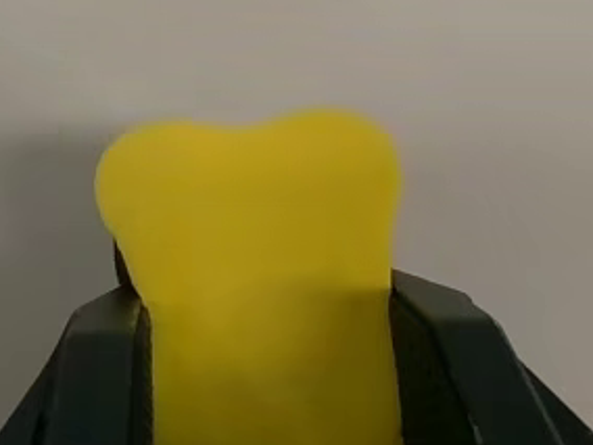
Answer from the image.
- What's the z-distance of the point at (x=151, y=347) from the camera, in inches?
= 3.4
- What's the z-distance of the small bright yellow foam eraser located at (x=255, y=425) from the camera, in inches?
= 3.4
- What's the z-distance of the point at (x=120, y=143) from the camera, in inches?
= 3.7
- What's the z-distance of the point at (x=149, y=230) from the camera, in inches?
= 3.6
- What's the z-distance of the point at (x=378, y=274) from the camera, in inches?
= 3.7
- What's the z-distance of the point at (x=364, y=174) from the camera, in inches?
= 3.7
